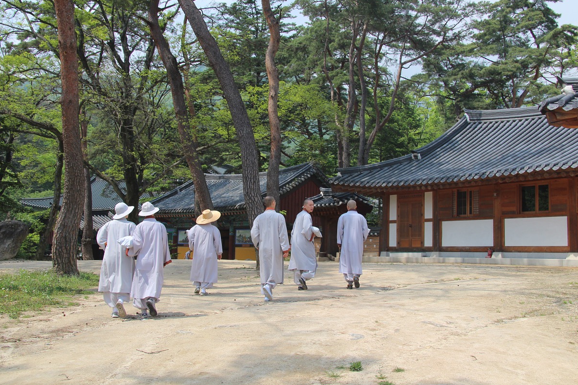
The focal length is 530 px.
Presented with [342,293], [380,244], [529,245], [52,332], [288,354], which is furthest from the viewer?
[380,244]

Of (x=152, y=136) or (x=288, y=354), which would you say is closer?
(x=288, y=354)

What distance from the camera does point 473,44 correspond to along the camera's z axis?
2720 centimetres

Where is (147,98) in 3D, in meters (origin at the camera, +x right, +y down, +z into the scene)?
(-5.21, -3.49, 19.41)

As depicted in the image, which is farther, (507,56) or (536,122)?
(507,56)

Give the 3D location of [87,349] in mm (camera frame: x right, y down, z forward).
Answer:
(-1933, 1503, 5053)

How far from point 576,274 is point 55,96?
1726cm

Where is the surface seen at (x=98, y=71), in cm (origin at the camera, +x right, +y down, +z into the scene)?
(-652, -414, 1800)

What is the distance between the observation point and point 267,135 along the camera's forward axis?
60.9 ft

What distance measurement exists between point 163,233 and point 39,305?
2.13 metres

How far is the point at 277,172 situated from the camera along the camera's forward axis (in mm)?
13770

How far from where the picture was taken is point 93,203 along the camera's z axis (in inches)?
1448

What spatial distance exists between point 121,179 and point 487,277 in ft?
67.4

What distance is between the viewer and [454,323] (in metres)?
5.88

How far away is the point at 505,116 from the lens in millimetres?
19086

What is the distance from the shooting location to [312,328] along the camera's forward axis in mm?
5682

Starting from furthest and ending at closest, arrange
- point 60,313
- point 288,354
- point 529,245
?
point 529,245 → point 60,313 → point 288,354

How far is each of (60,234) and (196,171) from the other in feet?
16.1

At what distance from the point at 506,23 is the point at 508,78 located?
3.77 meters

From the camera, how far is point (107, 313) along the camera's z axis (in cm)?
730

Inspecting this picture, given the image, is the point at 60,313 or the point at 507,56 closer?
the point at 60,313

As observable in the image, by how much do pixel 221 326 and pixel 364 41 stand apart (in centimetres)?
2012

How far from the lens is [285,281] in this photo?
37.2 feet
